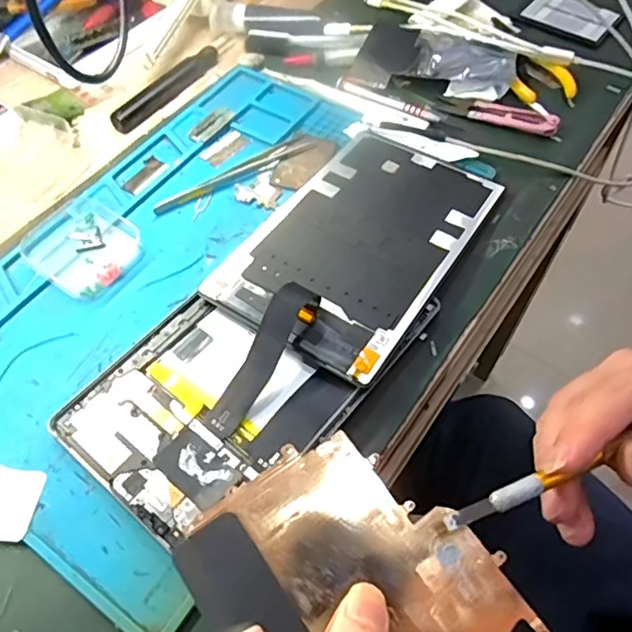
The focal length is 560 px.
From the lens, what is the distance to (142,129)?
0.47 meters

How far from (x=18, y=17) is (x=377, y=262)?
43.8 cm

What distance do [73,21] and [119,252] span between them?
31.2 centimetres

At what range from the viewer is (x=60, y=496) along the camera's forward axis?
297 millimetres

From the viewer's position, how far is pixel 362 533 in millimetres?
227

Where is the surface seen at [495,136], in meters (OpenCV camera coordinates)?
(0.141, -0.141, 0.442)

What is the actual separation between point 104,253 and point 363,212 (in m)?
0.18

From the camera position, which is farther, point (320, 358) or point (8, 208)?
point (8, 208)

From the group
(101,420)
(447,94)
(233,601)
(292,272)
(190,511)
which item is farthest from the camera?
(447,94)

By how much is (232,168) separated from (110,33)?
0.706 ft

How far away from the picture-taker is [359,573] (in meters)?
0.22

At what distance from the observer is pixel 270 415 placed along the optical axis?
1.031 feet

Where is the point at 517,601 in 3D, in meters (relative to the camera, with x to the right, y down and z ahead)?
(0.078, 0.110, 0.216)

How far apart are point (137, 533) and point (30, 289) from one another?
182mm

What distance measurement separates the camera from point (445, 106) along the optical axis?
46.7 centimetres

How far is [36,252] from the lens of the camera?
0.37 metres

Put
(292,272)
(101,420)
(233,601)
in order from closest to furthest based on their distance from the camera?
1. (233,601)
2. (101,420)
3. (292,272)

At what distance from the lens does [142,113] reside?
468 millimetres

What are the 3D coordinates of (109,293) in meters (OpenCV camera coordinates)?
(-0.136, -0.015, 0.369)

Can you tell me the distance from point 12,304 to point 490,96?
0.40 m

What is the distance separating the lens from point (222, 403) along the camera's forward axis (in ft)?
1.04

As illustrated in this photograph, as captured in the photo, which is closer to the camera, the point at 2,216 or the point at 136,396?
the point at 136,396

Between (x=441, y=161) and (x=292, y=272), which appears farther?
(x=441, y=161)
